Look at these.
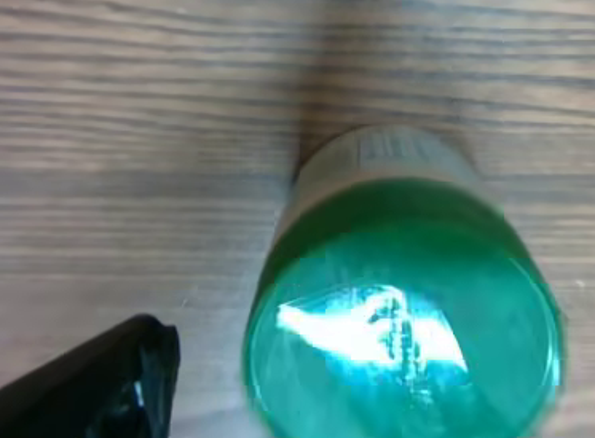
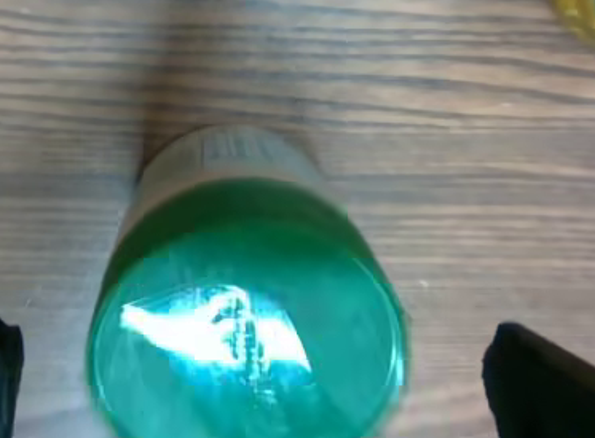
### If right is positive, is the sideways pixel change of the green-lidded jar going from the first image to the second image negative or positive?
negative

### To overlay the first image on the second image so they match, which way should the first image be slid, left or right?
left

